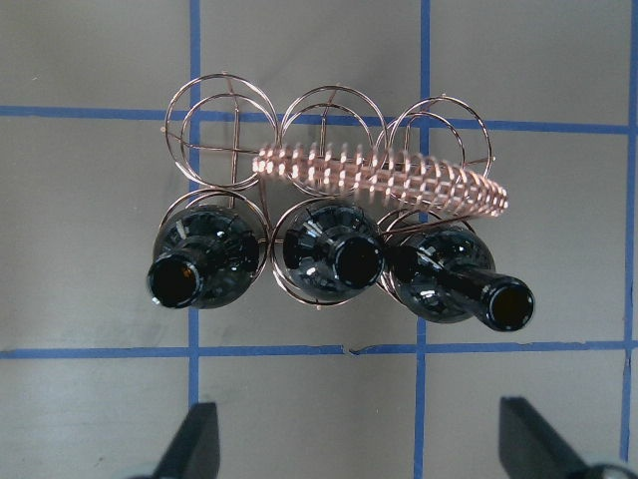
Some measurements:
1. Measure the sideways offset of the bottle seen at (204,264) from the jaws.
Around 6.8 cm to the left.
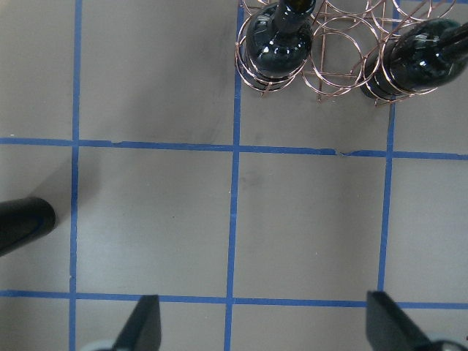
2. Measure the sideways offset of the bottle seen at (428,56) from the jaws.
Around 18.3 cm to the right.
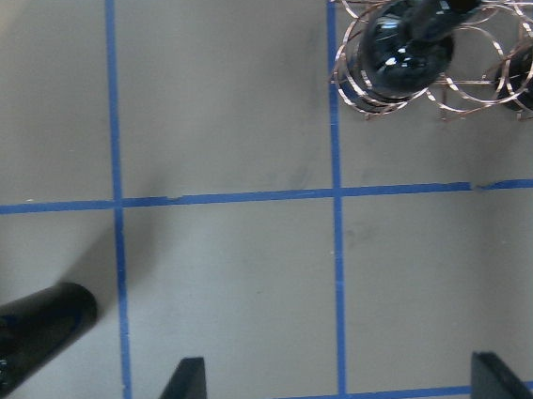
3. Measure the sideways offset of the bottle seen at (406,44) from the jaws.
Around 6.0 cm to the right.
